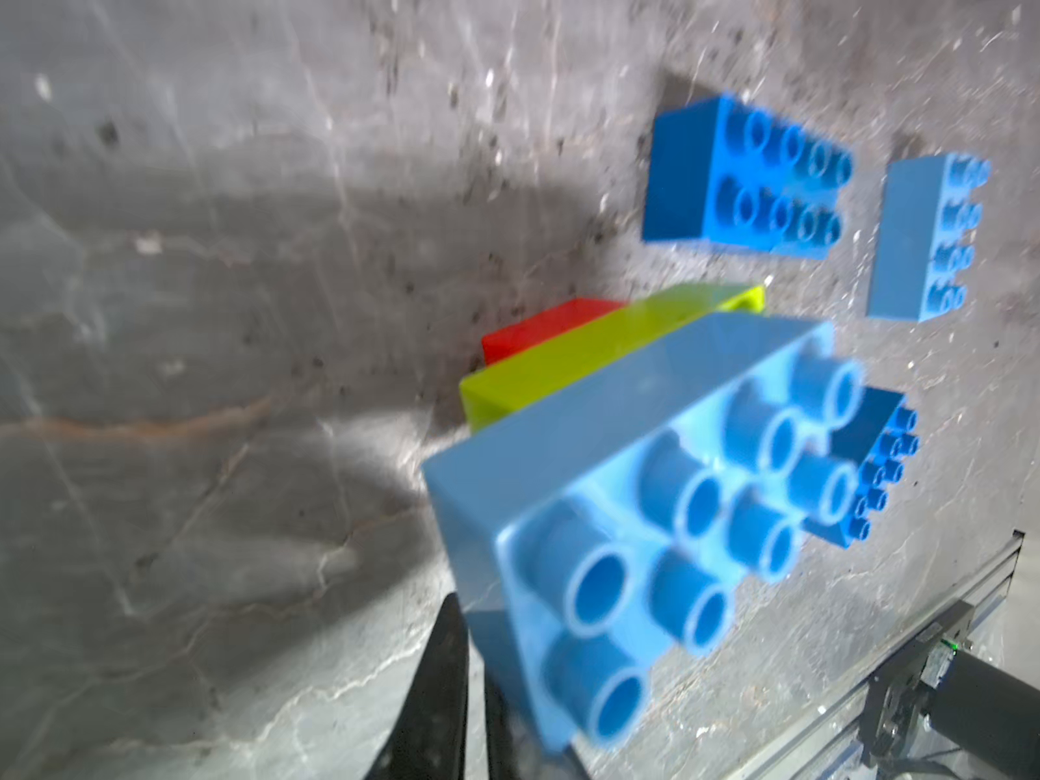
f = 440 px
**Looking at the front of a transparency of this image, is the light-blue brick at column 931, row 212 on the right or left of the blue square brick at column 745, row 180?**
right

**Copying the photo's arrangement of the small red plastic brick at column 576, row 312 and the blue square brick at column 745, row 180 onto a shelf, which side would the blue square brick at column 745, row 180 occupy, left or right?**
right

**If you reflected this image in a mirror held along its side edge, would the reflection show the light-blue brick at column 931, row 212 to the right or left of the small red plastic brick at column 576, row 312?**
left

